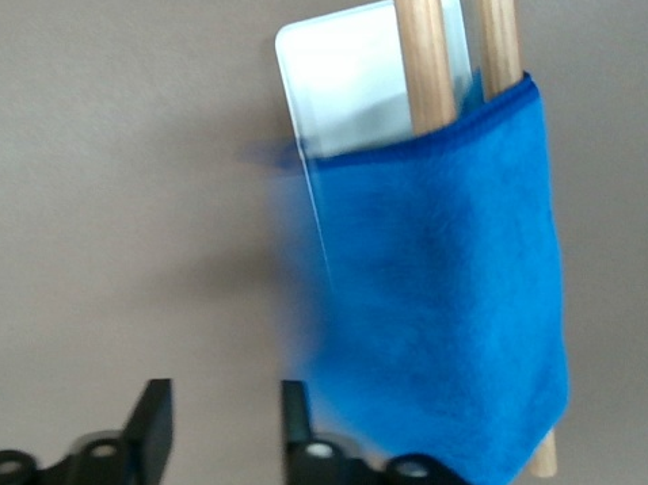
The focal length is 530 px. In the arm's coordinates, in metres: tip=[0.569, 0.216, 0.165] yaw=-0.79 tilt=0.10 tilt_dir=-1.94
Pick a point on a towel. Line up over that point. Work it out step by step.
Towel: pixel (423, 258)
Going straight down, the gripper lands at: (230, 283)
Gap right in the image ≈ 0.078 m
Gap up in the image ≈ 0.043 m
Image right, in the arm's axes = (cos(yaw), sin(yaw)) = (cos(-0.79), sin(-0.79)) = (0.704, -0.710)
Image up, in the arm's axes = (-sin(yaw), cos(yaw)) = (0.710, 0.704)
Move = gap right · image right + gap up · image up = 0.078 · (0.704, -0.710) + 0.043 · (0.710, 0.704) = (0.085, -0.025) m
Target = tip + move = (0.569, 0.216) + (0.085, -0.025) = (0.654, 0.191) m
Length of the move = √(0.085² + (-0.025)²) = 0.089 m
Lined up before moving (within 0.02 m)? 0.089 ≥ 0.02, so no
